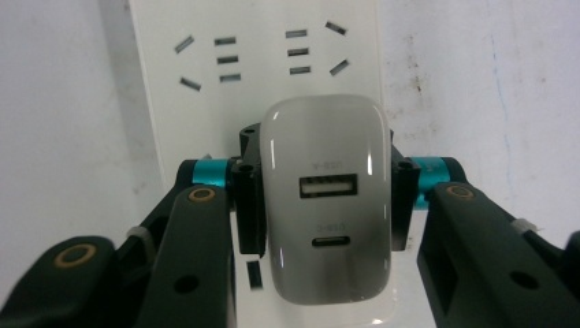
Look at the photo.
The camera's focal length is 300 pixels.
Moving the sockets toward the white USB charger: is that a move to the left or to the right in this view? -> right
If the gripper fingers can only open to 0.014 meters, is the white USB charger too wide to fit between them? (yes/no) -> yes
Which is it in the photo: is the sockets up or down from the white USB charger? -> up
